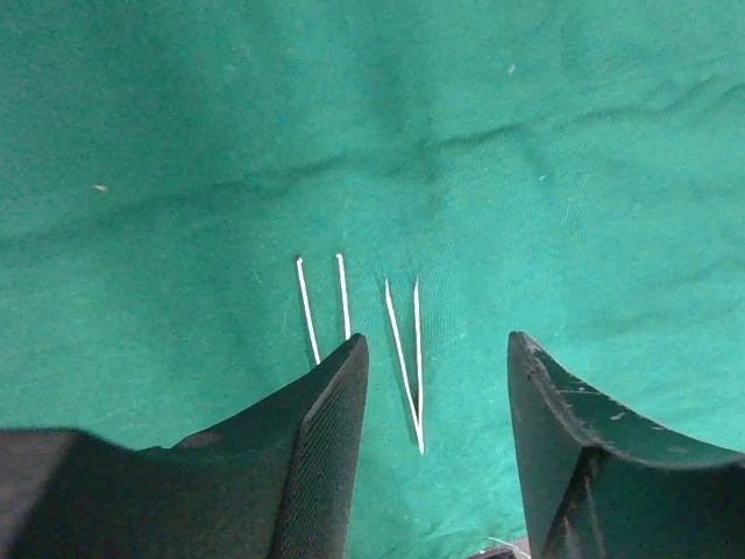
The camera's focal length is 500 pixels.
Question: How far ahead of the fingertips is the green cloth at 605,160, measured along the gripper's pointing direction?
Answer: Roughly 10.0 cm.

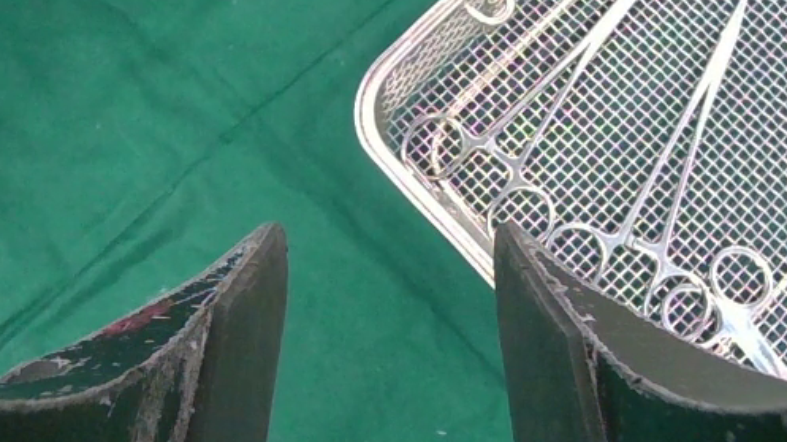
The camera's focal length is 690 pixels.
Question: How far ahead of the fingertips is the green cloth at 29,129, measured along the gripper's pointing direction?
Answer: Roughly 12.6 cm.

